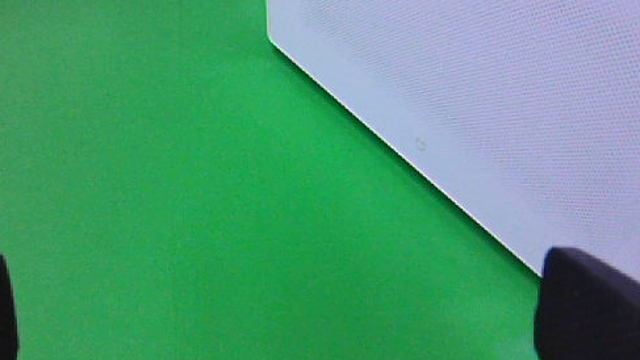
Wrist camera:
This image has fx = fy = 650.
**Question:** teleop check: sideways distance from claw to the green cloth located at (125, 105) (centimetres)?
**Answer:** Looks like 12 centimetres left.

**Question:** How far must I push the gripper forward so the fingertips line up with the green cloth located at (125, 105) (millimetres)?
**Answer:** 402 millimetres ahead.

